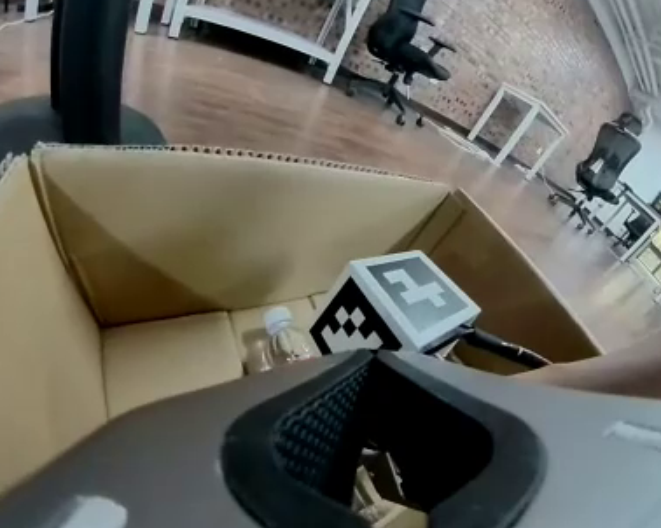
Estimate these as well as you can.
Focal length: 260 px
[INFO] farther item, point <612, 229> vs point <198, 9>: point <612, 229>
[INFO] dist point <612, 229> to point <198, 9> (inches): 252
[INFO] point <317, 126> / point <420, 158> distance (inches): 21
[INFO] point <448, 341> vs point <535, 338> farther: point <535, 338>
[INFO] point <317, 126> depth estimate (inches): 34
